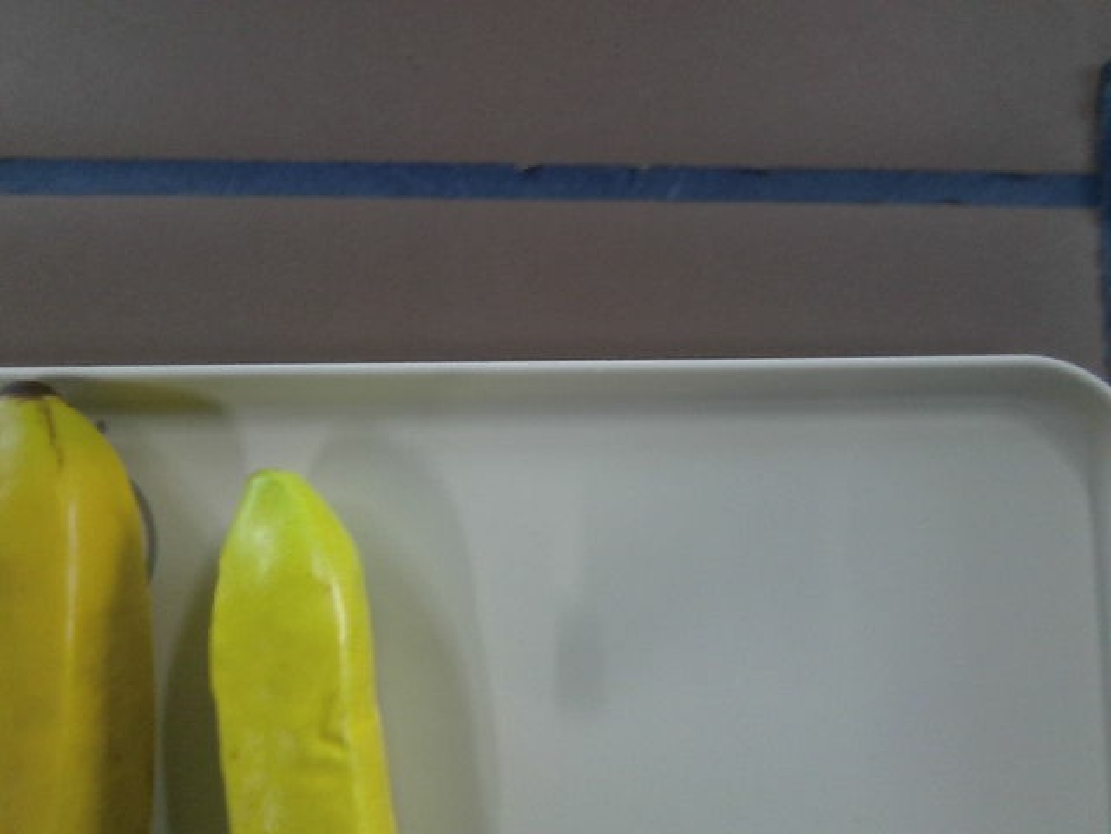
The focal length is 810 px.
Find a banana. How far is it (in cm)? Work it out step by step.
Position in the image: (302, 747)
Edges: (210, 665), (372, 646)
Apparent size = √((372 - 210)² + (665 - 646)²) = 163 px
Actual size ≈ 3.4 cm
Distance = focal length × actual size / apparent size = 810 × 3.4 / 163 = 16.9 cm
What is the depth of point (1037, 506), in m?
0.212
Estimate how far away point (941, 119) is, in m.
0.226
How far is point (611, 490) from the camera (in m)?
0.206
